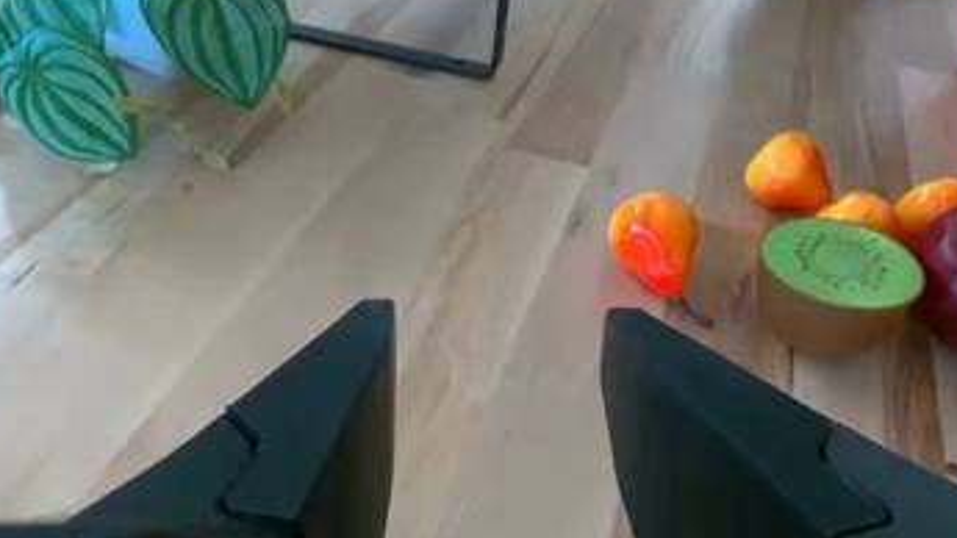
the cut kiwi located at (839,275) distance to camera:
285 mm
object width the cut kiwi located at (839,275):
48 mm
